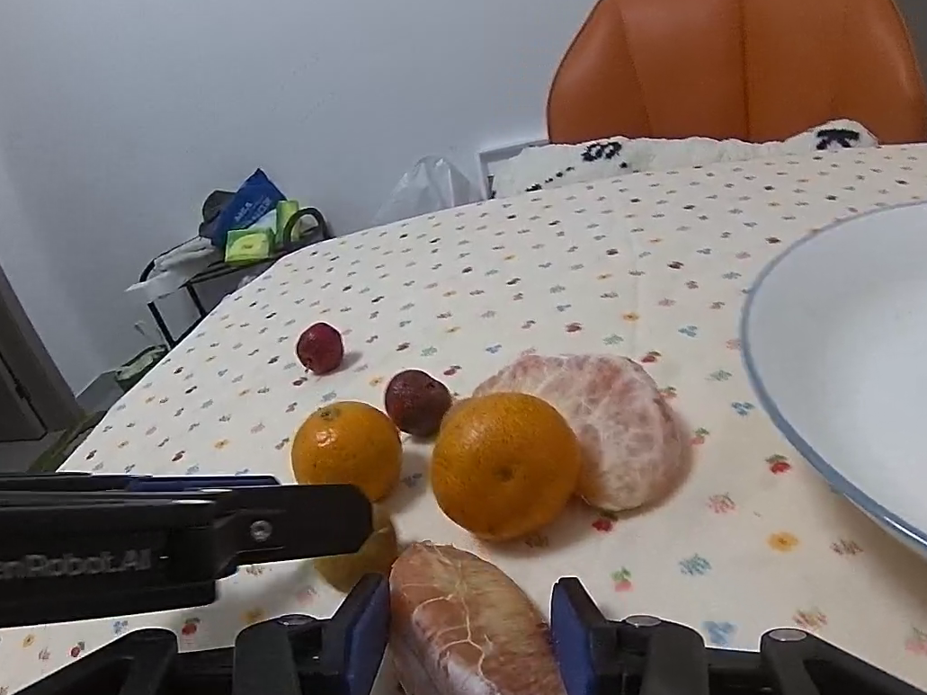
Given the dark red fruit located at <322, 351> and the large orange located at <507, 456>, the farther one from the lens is the dark red fruit.
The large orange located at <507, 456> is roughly 0.043 m across.
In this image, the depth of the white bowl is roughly 0.199 m.
